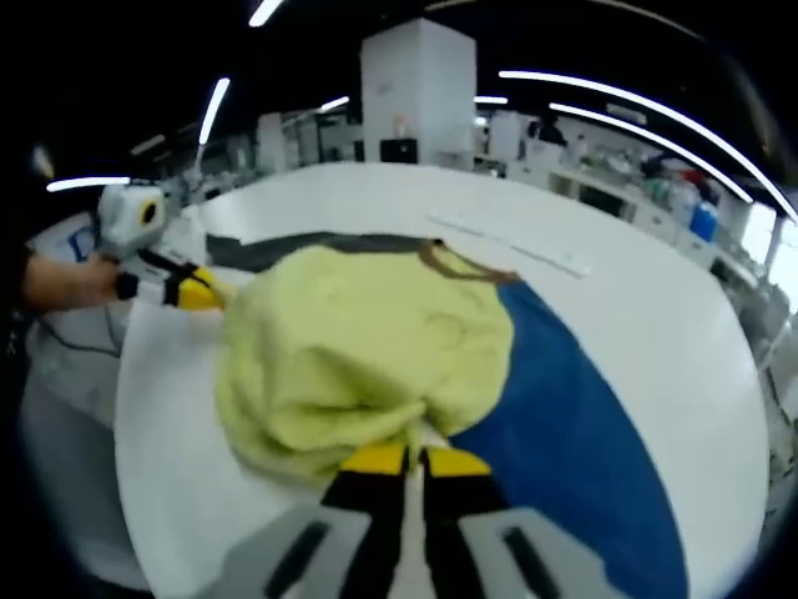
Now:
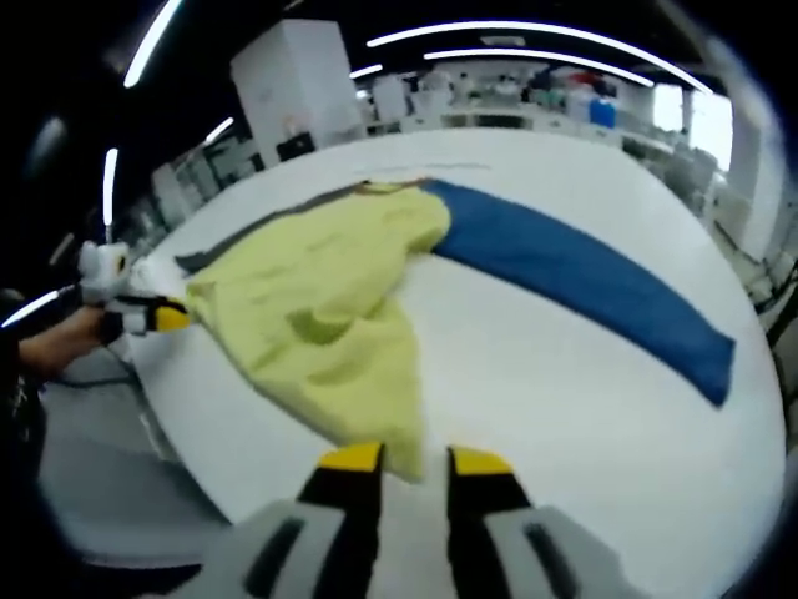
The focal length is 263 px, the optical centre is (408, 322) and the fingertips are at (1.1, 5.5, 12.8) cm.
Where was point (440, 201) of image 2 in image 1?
[511, 329]
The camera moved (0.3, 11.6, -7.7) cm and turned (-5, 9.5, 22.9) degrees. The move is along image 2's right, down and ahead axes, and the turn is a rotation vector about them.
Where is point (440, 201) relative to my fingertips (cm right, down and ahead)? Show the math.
Match in image 1: (511, 329)
Lens distortion: too large to triangulate
Depth ~ 29.4 cm
Right of the camera ~ 3.9 cm
Down from the camera ~ -14.8 cm
Offset = (right, down, depth) - fingertips = (3.9, -14.8, 29.4) - (1.1, 5.5, 12.8) = (2.8, -20.3, 16.6) cm
Is that point where the fingertips would close? no
